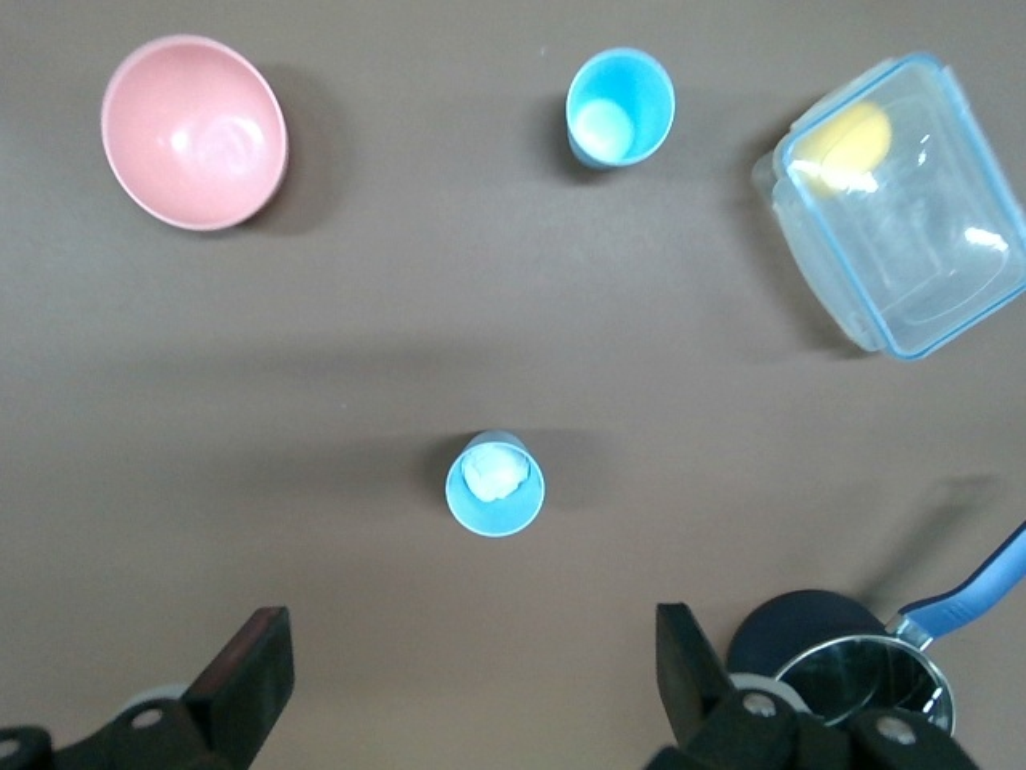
The width across the blue cup at (621, 103) works out to 8.3 cm.
The blue cup at (621, 103) lies at roughly 49.7 cm from the camera.
